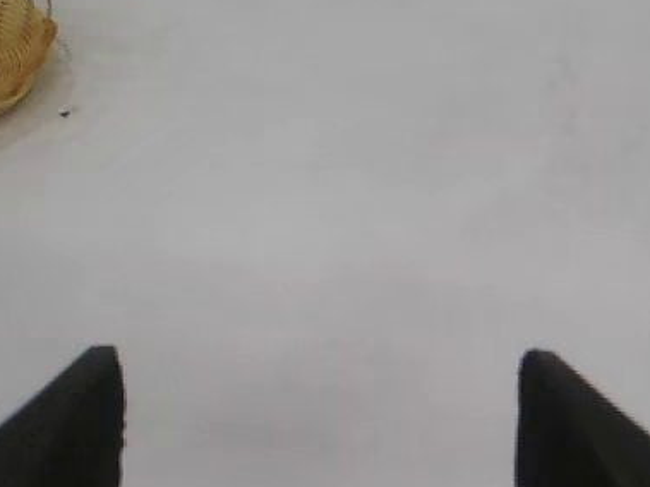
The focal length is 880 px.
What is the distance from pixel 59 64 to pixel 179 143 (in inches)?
3.76

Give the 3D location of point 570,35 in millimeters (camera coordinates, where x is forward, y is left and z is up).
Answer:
(504, -142, 121)

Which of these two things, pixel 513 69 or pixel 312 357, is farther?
pixel 513 69

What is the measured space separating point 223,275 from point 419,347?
94mm

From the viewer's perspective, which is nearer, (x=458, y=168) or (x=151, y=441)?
(x=151, y=441)

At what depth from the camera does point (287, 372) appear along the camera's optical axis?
1.213ft

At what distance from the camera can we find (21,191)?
0.430 metres

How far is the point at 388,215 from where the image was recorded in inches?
16.60

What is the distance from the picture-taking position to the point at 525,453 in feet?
0.386

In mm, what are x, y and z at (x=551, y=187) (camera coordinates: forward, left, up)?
(432, -111, 28)

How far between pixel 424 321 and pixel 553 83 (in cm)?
17.4

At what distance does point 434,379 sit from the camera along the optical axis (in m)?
0.368

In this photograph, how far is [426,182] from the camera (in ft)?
1.423

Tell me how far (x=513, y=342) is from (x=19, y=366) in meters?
0.207

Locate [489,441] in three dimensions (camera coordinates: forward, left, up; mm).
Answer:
(352, -64, -77)

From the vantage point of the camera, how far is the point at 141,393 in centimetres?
36.4

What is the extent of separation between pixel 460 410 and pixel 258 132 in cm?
18.1

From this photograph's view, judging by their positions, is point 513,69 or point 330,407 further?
point 513,69

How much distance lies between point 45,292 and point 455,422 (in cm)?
18.7

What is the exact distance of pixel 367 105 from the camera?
1.534ft

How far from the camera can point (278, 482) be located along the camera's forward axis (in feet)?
1.120
